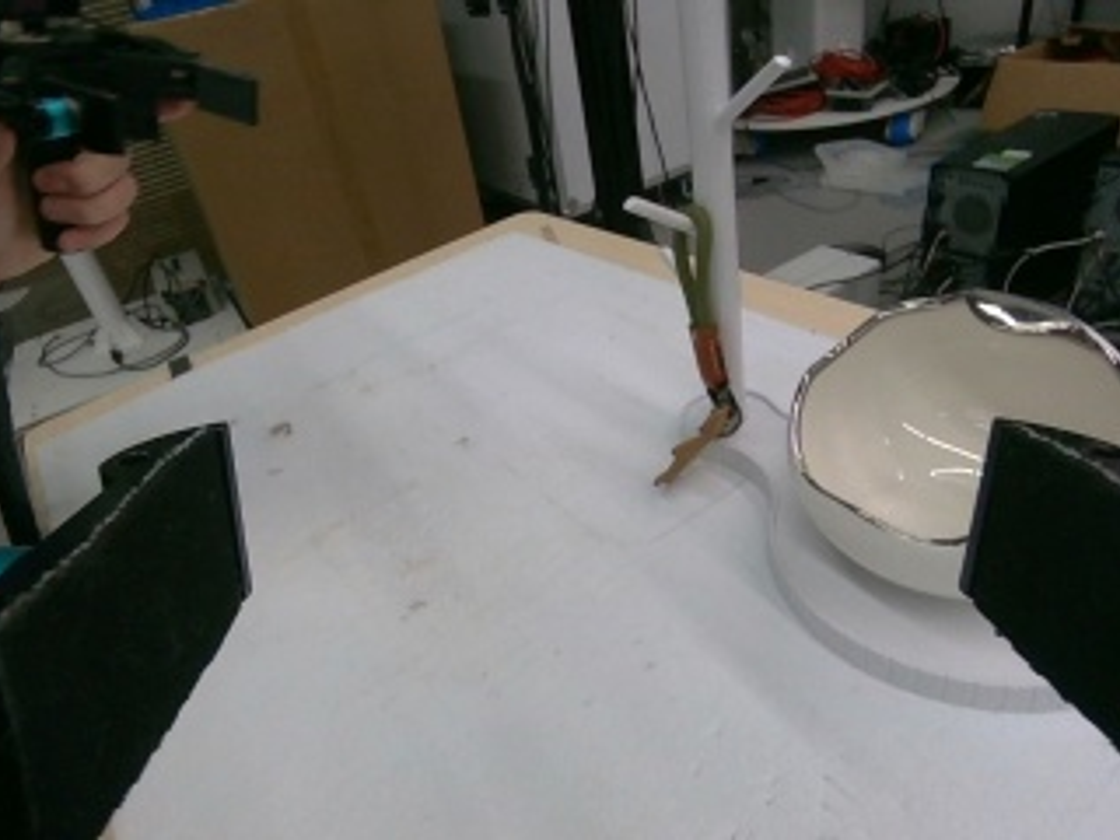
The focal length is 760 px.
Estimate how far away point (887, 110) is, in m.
2.899
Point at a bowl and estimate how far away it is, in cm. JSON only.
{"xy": [971, 358], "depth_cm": 33.3}
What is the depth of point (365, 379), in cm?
62.2
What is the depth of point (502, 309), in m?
0.677
